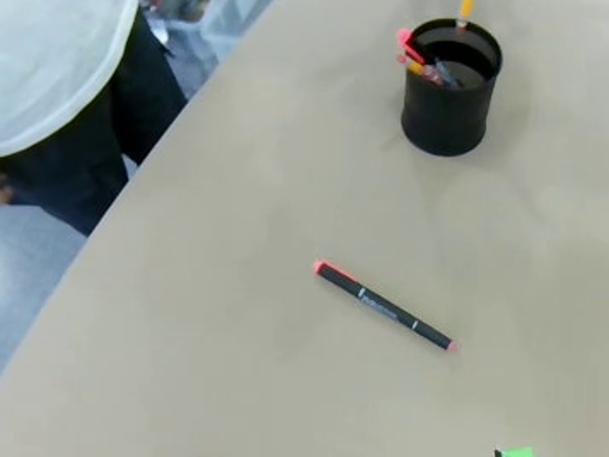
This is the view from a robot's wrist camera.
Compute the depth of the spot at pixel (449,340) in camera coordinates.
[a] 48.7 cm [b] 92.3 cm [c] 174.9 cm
[a] 48.7 cm
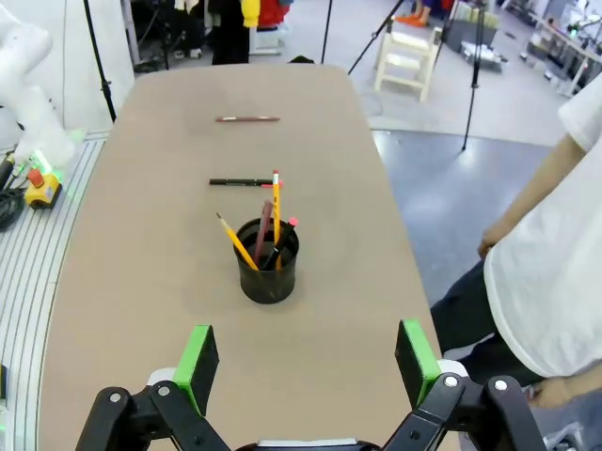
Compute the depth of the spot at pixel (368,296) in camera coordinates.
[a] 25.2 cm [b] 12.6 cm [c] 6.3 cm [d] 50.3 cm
[d] 50.3 cm
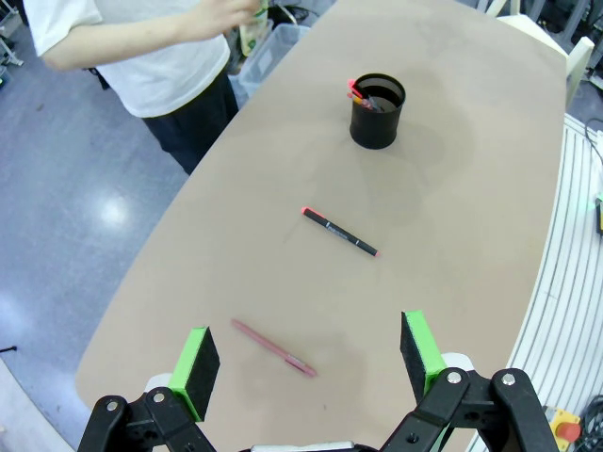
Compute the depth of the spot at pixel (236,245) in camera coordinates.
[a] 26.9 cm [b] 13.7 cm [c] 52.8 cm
[c] 52.8 cm
